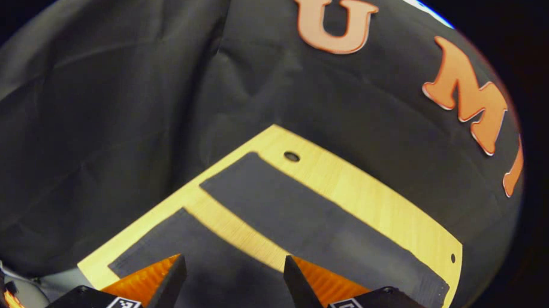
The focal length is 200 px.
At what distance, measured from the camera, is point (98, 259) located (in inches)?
5.85

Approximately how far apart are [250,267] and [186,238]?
0.367 feet

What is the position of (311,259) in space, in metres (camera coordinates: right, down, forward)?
(0.074, 0.198, 0.278)

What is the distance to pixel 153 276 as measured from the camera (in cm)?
7.7

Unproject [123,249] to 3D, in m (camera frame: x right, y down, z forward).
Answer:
(-0.219, 0.157, 0.184)

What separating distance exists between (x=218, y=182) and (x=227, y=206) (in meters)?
0.068

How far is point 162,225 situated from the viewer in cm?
24.6

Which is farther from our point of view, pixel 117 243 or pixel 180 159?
pixel 180 159

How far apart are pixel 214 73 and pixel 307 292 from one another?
33.17 inches

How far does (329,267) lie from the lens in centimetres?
27.0

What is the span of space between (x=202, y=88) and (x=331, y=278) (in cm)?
82.8

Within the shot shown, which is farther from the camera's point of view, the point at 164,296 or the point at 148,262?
the point at 148,262

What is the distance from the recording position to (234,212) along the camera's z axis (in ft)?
1.043

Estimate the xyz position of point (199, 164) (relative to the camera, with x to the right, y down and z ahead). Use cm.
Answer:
(-36.8, 5.2, 88.9)

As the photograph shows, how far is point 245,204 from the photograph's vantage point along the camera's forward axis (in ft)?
1.121

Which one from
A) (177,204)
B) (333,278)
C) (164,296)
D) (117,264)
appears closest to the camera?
(164,296)

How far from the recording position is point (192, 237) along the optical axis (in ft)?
0.813

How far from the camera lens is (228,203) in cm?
33.0

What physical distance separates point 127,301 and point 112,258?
0.231 meters

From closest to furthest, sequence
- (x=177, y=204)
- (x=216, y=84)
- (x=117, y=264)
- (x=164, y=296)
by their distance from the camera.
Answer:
(x=164, y=296) → (x=117, y=264) → (x=177, y=204) → (x=216, y=84)

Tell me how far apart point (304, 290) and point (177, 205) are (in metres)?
0.281

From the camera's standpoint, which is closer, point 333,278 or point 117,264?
point 333,278

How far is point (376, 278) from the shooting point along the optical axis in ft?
0.834
